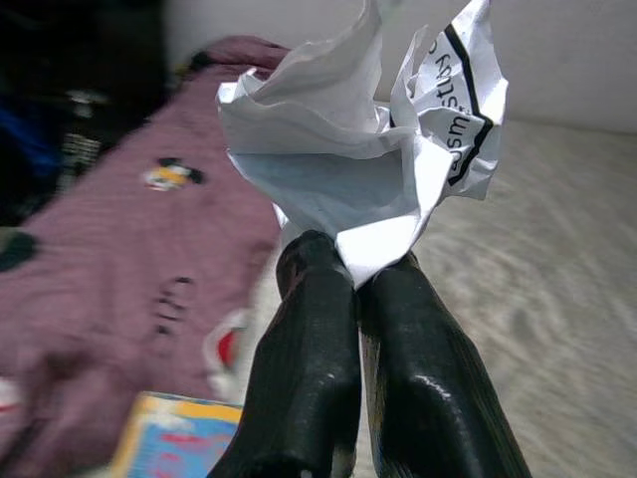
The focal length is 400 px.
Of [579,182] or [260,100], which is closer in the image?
[260,100]

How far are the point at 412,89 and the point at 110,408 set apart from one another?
1.378ft

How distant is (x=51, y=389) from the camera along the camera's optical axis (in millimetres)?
378

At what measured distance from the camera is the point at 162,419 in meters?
0.411

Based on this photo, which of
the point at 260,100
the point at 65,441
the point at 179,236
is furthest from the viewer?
the point at 179,236

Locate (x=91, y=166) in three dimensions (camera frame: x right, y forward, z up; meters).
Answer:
(-0.612, 1.094, 0.191)

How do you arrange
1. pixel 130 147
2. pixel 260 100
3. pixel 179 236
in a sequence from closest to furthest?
1. pixel 260 100
2. pixel 179 236
3. pixel 130 147

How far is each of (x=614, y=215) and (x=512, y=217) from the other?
26.0 centimetres

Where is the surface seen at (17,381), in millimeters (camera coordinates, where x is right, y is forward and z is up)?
(-279, 379, -134)

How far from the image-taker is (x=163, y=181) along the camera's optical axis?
789mm

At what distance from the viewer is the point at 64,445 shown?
0.357m

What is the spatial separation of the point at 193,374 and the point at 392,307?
443 millimetres

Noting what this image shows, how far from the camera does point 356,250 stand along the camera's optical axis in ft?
0.261

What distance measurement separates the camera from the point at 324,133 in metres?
0.094

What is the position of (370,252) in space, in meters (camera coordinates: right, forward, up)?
(0.010, 0.078, -0.003)

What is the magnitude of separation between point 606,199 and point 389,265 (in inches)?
43.78

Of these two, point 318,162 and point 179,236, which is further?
point 179,236

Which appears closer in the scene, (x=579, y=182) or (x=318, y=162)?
(x=318, y=162)

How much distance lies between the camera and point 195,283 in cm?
55.8

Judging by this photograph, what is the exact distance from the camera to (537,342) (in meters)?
0.581

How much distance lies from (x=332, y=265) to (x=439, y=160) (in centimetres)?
3.8

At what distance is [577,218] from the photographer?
0.873 metres

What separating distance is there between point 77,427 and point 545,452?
48.6cm
